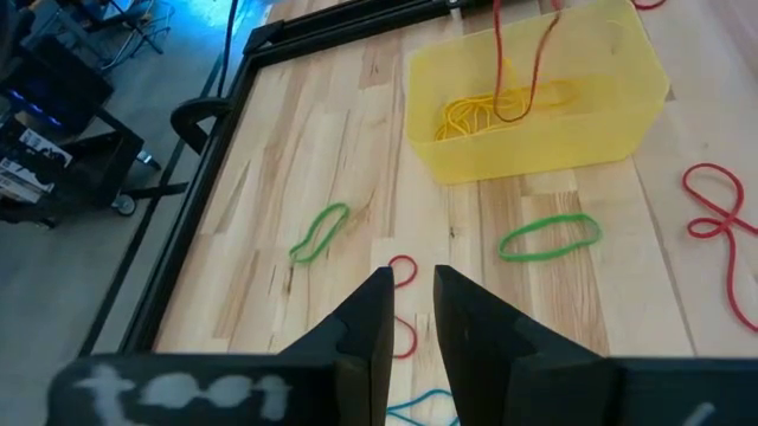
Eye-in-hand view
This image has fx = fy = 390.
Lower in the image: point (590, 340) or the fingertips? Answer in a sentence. Point (590, 340) is lower in the image.
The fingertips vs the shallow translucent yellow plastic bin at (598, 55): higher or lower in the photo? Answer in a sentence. In the photo, the fingertips appear lower than the shallow translucent yellow plastic bin at (598, 55).
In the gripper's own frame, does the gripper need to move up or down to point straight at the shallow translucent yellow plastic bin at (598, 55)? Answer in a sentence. In the tool frame, the vertical direction toward the shallow translucent yellow plastic bin at (598, 55) is up.
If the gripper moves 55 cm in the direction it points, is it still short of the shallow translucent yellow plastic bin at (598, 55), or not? No
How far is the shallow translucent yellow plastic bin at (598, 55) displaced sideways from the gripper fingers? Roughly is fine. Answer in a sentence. The side-to-side move that centers the gripper on the shallow translucent yellow plastic bin at (598, 55) is 19 cm to the right.
